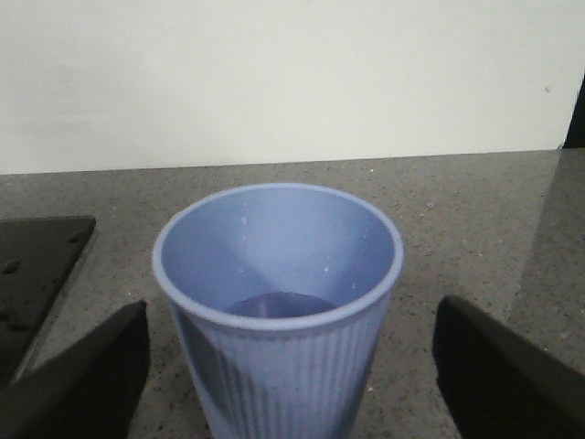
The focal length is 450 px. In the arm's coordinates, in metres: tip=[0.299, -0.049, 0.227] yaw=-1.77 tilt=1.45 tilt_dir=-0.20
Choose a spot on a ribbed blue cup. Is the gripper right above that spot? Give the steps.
Ribbed blue cup: at (280, 367)
Where the gripper would land: (298, 335)
Gap right in the picture ≈ -0.006 m
Gap up in the picture ≈ 0.005 m, ignoring height (the point only appears below the landing spot because of the viewpoint)
Picture right, in the arm's axes = (cos(yaw), sin(yaw)) = (cos(-1.77), sin(-1.77)) = (-0.198, -0.980)
Picture up, in the arm's axes = (-sin(yaw), cos(yaw)) = (0.980, -0.198)
Move = gap right · picture right + gap up · picture up = -0.006 · (-0.198, -0.980) + 0.005 · (0.980, -0.198) = (0.006, 0.005) m
New position = tip + move = (0.299, -0.049) + (0.006, 0.005) = (0.305, -0.044) m
Length of the move = √(0.006² + 0.005²) = 0.008 m
Lined up (within 0.02 m)? 0.008 < 0.02, so yes
